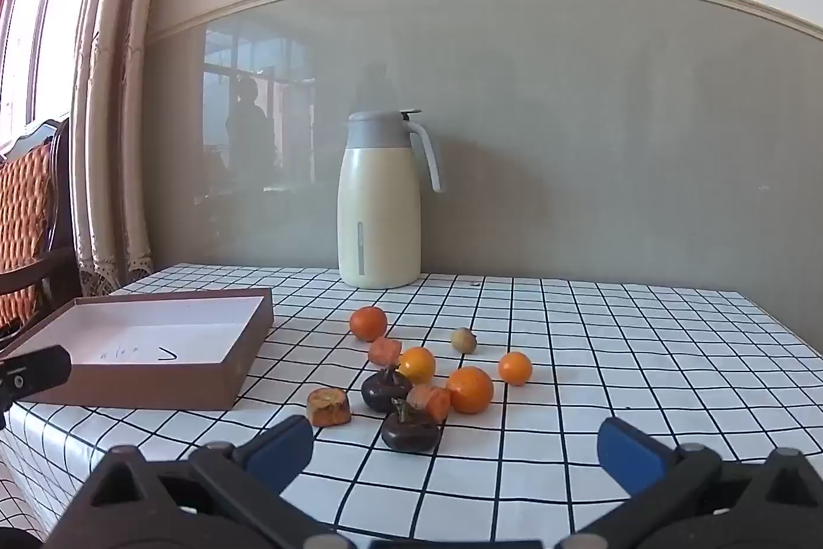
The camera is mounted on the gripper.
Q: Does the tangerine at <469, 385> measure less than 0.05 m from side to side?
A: Yes.
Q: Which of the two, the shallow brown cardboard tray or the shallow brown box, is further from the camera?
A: shallow brown box
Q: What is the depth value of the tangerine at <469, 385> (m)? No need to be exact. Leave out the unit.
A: 0.36
